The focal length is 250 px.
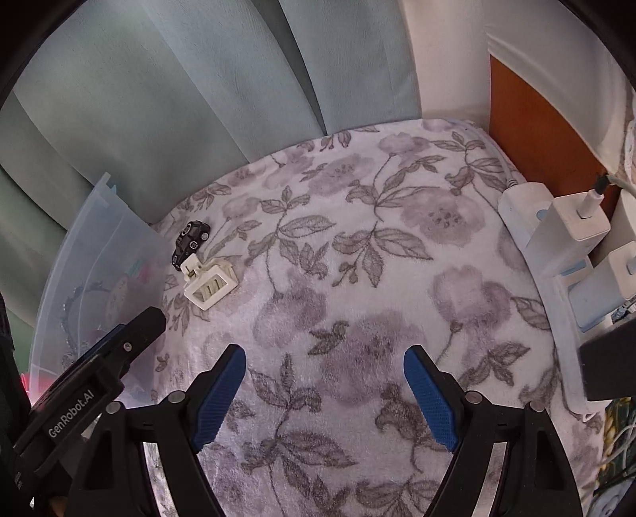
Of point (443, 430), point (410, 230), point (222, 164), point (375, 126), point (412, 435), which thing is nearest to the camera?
point (443, 430)

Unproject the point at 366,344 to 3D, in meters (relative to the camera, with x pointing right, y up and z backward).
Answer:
(0.030, -0.046, -0.166)

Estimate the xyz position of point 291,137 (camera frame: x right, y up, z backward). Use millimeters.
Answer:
(-42, 182, -278)

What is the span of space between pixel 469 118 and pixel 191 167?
410 millimetres

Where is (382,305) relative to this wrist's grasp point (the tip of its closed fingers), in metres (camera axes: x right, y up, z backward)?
(0.041, 0.017, -0.045)

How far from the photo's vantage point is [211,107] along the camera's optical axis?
21.0cm

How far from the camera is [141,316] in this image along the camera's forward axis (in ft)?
0.393

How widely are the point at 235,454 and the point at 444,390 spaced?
0.180 meters

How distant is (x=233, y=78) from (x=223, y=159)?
0.456 feet

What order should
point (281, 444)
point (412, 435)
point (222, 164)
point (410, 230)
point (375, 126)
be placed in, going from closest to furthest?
point (412, 435), point (281, 444), point (410, 230), point (375, 126), point (222, 164)

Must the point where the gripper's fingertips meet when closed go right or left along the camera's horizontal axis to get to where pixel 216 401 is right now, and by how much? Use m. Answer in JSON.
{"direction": "left", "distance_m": 0.041}

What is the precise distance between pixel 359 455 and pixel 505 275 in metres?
0.165

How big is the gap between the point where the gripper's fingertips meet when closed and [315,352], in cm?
5.2

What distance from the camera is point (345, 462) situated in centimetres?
13.2

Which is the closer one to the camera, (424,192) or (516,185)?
(516,185)

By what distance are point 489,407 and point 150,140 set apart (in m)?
0.407

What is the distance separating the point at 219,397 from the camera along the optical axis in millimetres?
79

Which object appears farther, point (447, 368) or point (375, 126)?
point (375, 126)

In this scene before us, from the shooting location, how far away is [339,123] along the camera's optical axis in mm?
265

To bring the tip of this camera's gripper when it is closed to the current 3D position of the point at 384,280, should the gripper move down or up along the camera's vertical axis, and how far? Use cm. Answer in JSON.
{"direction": "up", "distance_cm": 3.5}

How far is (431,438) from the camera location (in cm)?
12.1

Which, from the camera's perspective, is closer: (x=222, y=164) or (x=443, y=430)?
(x=443, y=430)

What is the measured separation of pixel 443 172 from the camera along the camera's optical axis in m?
0.207

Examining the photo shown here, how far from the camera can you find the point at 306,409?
15.9 centimetres

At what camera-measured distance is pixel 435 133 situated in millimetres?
238

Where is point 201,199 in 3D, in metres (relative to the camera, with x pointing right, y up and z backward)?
(-0.198, 0.129, -0.348)

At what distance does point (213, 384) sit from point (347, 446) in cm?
11.0
